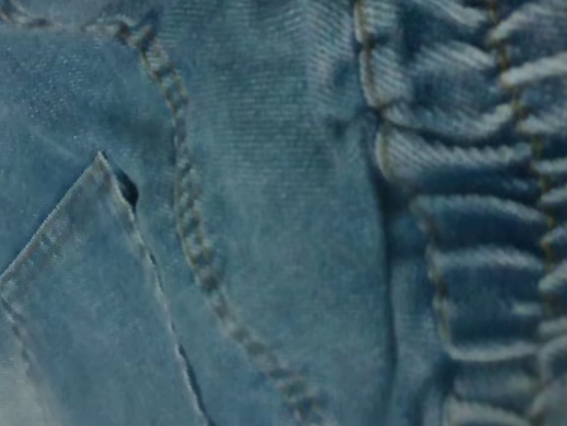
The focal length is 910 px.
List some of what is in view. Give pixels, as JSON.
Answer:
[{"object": "gathered waistband", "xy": [524, 183]}]

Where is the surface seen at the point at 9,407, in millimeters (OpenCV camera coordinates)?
(-97, 69, 318)

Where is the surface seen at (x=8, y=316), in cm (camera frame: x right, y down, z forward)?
(-9.0, 3.4, 29.3)

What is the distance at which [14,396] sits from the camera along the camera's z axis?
1.026ft

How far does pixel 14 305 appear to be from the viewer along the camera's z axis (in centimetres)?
28.6

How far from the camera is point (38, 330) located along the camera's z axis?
0.924 feet

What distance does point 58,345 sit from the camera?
0.902 ft

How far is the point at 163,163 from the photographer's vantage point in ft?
0.63

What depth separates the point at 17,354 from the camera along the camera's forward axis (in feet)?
0.98

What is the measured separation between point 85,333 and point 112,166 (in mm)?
68

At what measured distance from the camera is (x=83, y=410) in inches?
10.96

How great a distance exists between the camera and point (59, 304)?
0.26 m
